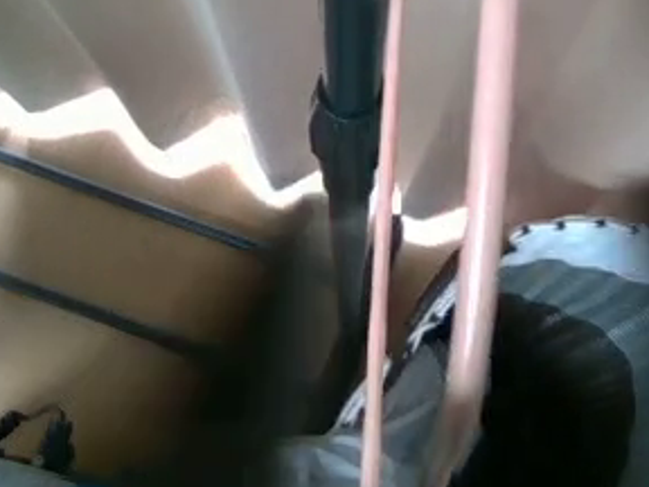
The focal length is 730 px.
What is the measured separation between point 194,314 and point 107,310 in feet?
0.382

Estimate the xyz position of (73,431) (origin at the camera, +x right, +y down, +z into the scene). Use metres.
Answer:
(-0.322, 0.246, 1.023)

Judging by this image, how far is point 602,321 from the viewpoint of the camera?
0.865 metres

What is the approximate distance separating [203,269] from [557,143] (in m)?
0.539

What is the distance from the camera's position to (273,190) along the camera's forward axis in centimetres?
105.3

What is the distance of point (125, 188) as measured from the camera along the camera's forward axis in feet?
3.508

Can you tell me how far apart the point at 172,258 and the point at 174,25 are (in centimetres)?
40.3

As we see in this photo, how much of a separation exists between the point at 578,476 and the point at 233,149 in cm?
64.5

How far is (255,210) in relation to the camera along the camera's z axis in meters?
1.058

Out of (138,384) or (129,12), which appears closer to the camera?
(129,12)

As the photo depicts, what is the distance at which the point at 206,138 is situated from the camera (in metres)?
1.070

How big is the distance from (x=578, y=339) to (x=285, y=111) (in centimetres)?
46.2

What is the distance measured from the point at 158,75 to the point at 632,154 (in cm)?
51.3

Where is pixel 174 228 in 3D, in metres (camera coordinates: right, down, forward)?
(-0.202, -0.020, 1.060)

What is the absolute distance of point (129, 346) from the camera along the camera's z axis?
3.398 ft

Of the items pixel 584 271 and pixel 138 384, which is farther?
pixel 138 384

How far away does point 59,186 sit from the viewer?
42.45 inches

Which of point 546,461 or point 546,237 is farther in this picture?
point 546,461

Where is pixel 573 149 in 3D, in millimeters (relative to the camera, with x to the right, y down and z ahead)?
(250, -93, 708)

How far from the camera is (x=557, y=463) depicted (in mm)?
950

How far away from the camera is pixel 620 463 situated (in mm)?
862
